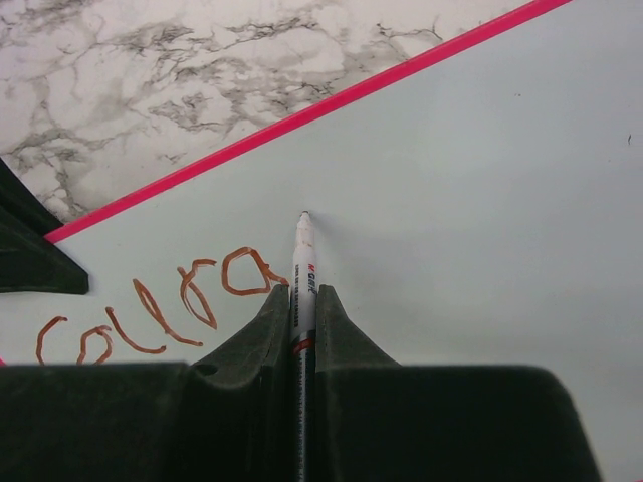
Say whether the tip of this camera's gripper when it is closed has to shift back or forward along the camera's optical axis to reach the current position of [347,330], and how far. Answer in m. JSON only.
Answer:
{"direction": "back", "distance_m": 0.052}

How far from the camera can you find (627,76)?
159mm

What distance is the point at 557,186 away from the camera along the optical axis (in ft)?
0.580

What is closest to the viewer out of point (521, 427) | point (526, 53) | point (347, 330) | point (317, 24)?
point (521, 427)

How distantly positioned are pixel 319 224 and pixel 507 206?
0.088m

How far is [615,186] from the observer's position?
0.577ft

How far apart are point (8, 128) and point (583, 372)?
624mm

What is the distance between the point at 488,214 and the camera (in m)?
0.184

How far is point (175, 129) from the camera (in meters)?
0.417

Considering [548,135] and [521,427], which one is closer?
[521,427]

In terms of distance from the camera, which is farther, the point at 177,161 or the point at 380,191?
the point at 177,161

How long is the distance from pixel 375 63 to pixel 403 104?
0.782 ft

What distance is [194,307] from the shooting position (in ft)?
0.692

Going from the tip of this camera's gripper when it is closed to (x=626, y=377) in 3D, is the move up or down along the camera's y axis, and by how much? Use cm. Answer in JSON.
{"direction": "down", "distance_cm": 5.7}

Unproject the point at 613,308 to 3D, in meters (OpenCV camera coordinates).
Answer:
(0.152, 0.034, 0.204)

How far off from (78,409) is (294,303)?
0.087m

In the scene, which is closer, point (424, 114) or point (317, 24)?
point (424, 114)

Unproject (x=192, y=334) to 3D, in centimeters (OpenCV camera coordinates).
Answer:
(-7.3, 5.1, 21.8)

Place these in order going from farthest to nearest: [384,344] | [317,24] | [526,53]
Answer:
[317,24] > [384,344] > [526,53]

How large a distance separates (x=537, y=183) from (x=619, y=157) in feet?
0.117

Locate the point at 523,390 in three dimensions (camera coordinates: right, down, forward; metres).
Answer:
(0.017, 0.013, 0.034)

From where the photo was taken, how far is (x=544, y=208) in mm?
181

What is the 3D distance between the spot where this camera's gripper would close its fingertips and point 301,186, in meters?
0.057

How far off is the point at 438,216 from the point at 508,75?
0.065 m

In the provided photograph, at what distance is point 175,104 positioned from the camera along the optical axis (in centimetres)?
42.2

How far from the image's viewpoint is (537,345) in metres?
0.216

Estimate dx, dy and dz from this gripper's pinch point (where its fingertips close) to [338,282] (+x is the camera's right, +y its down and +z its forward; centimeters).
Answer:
(1.3, 0.0, 5.1)
